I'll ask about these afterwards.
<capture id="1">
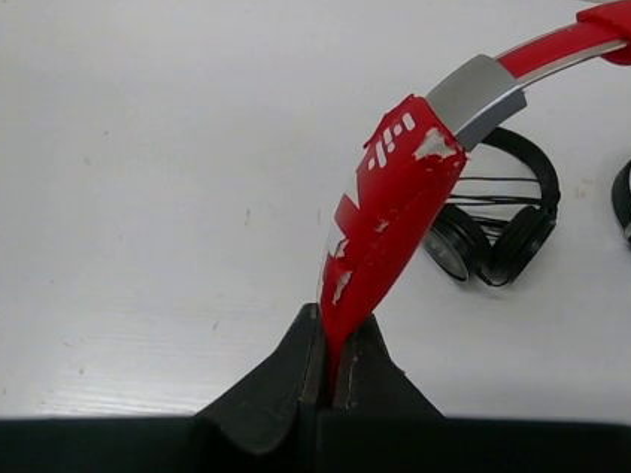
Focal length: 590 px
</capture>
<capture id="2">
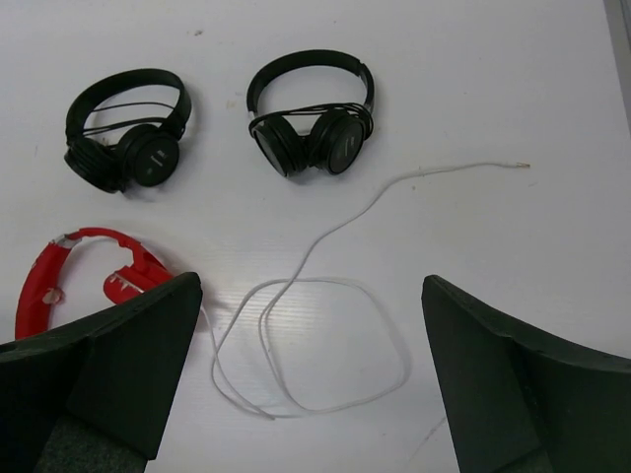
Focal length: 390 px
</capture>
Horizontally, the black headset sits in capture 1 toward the right.
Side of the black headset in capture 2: left.
